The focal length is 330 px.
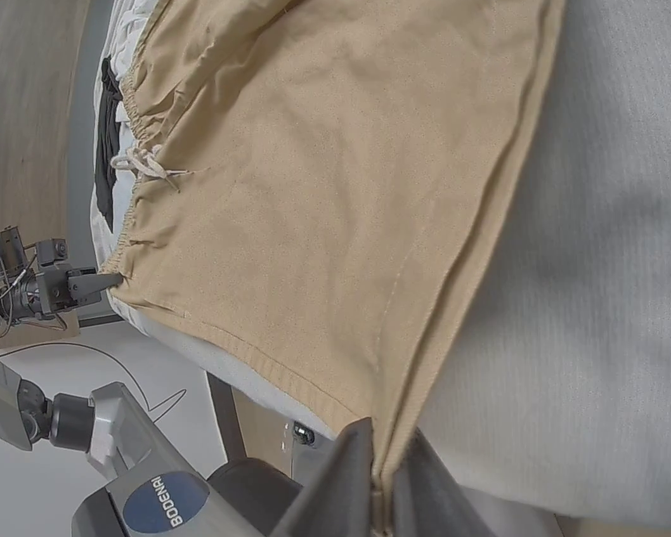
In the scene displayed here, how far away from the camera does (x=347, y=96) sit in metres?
0.163

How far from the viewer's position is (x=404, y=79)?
0.455 ft

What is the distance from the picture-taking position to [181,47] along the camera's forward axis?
0.929 feet

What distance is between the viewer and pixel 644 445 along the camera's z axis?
0.300 feet

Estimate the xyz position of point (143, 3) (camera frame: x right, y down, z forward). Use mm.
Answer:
(-312, -398, 383)

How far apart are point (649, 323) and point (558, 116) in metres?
0.087

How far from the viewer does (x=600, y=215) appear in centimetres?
9.6

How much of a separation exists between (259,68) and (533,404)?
269 millimetres

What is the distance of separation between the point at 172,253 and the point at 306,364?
7.36 inches

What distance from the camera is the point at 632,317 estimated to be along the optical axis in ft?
0.302

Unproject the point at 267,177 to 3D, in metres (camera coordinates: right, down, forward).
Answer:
(-0.045, -0.059, 0.211)

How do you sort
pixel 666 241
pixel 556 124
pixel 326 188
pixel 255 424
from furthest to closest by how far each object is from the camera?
1. pixel 255 424
2. pixel 326 188
3. pixel 556 124
4. pixel 666 241

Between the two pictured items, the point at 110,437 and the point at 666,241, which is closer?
the point at 666,241

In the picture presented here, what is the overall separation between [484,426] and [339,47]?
217 mm

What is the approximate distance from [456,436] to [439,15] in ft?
0.683

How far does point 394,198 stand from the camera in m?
0.144

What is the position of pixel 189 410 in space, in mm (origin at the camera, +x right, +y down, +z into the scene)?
(-582, 554, 1203)

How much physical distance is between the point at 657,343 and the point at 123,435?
1.783 ft

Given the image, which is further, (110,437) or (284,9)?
(110,437)

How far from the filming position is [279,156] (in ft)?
0.666

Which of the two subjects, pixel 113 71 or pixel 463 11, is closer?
pixel 463 11

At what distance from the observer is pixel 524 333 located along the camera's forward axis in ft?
0.409

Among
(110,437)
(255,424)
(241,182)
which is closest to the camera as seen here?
(241,182)
